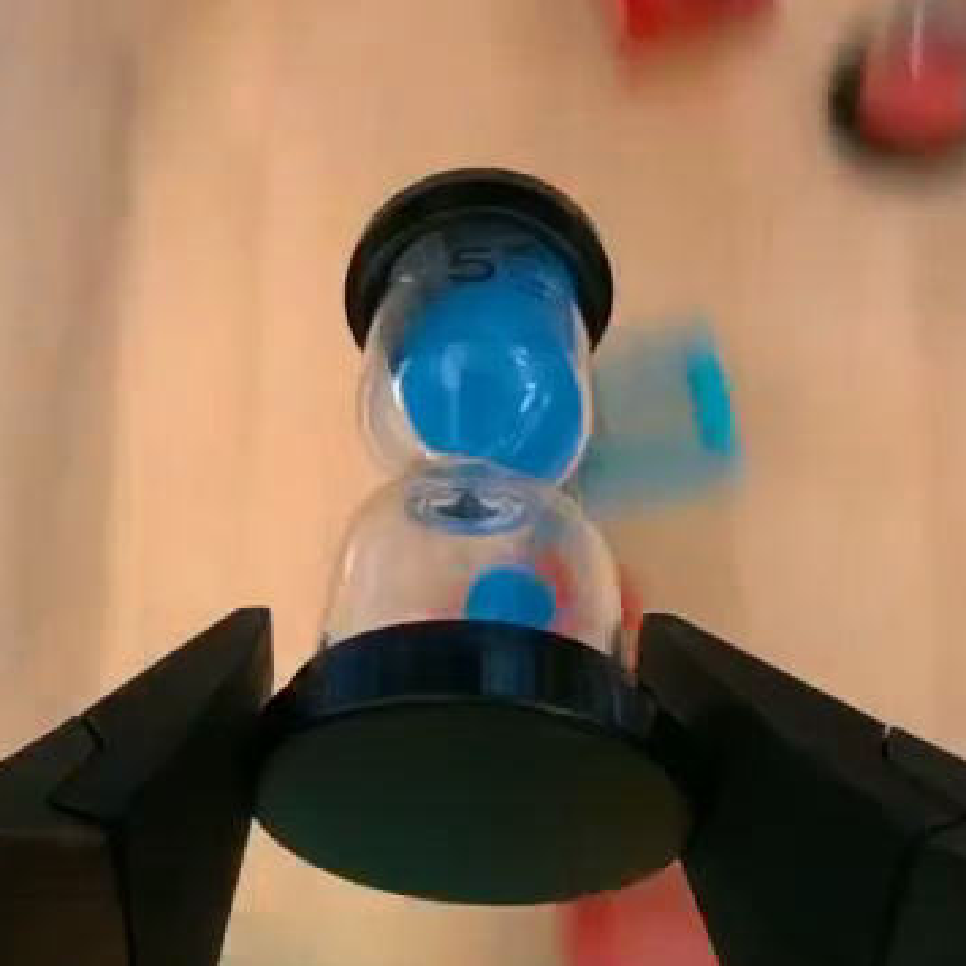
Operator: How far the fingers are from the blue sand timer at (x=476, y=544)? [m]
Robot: 0.020 meters.
